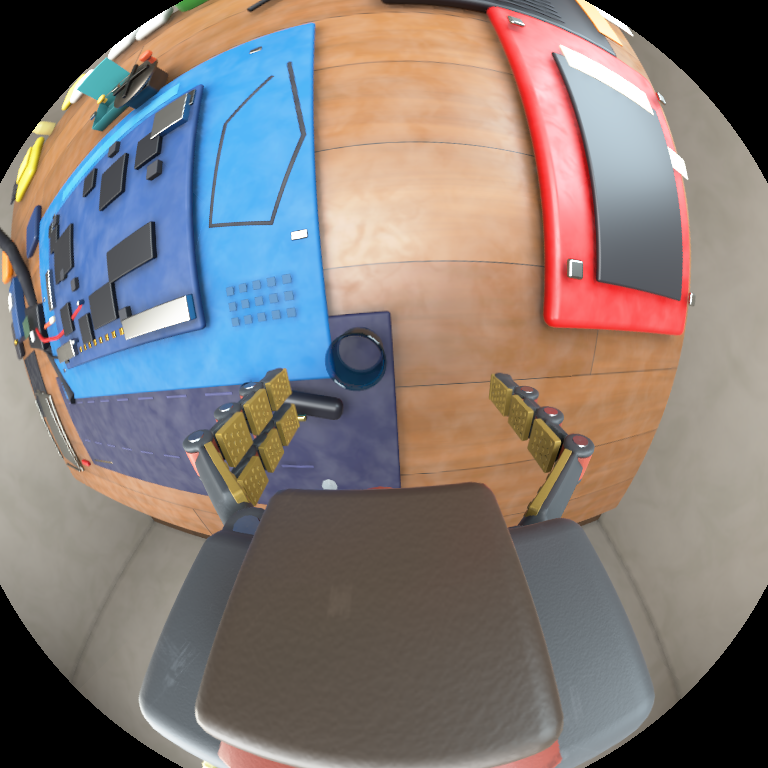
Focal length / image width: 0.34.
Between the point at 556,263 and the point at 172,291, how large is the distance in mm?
436

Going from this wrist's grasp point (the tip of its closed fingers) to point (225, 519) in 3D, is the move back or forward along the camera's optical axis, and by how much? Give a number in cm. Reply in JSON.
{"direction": "back", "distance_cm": 11.1}

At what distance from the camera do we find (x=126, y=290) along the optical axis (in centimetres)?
22.0

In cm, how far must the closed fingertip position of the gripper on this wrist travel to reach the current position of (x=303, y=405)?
15.0

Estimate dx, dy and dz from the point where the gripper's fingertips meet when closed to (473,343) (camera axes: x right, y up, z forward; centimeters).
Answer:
(9.6, 5.1, 11.2)

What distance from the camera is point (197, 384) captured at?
29.4 cm

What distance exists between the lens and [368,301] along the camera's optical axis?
0.867 ft

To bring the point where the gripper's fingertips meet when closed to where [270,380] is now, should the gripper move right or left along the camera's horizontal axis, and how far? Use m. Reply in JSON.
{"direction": "left", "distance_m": 0.071}

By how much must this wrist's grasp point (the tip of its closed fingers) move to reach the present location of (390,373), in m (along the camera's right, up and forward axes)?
(0.003, 0.017, 0.119)

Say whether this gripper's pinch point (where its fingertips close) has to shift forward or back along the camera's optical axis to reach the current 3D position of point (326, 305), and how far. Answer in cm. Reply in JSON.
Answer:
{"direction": "forward", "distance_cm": 8.8}

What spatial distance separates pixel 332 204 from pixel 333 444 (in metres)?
0.285

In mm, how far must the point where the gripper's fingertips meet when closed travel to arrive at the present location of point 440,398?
155

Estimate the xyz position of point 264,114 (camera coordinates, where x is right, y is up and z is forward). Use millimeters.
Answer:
(-134, 302, 156)

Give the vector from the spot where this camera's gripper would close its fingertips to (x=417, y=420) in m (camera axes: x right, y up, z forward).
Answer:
(0.037, -0.040, 0.154)

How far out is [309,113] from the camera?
6.37 inches

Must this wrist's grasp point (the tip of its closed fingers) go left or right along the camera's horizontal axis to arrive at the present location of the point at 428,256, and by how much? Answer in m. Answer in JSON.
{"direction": "right", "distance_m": 0.041}

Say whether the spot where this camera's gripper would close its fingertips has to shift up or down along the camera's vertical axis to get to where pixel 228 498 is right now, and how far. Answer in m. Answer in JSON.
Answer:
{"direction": "down", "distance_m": 0.029}

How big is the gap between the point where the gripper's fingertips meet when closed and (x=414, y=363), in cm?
13.0

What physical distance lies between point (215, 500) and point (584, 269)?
1.158 ft

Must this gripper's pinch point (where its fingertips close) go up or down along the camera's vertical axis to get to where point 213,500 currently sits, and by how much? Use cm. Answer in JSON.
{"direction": "down", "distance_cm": 3.2}
